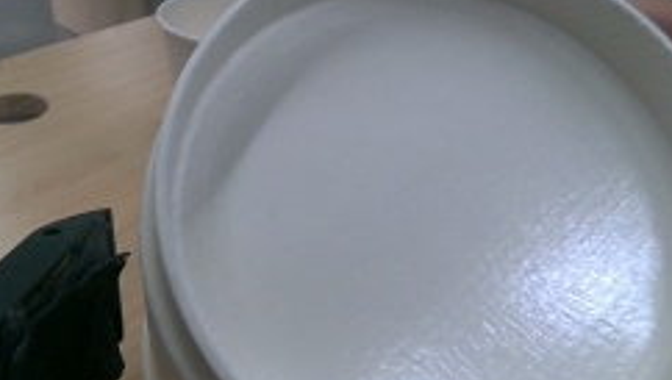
the depth at the point at (134, 289)? Round it.
Answer: about 30 centimeters
So how far away from us is the point at (603, 98) in this picture? Round it.
Answer: about 9 centimeters
The point at (273, 101): less than 20 centimeters from camera? Return a boolean.
Answer: true
I need to know which of the point at (101, 120) and the point at (481, 364) is farther from the camera.
Answer: the point at (101, 120)
How much distance lies between the point at (209, 292) and the point at (481, 364), point to point? Round it.
Answer: about 3 centimeters
Tell me the distance between the point at (101, 120) and the point at (603, 98). Round it.
Answer: about 41 centimeters
